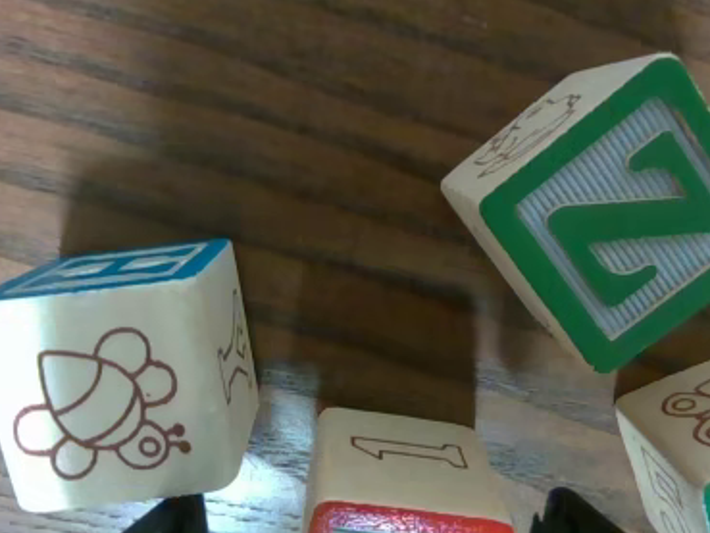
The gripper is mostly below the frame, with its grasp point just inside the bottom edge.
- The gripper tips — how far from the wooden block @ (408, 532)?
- 0.4 in
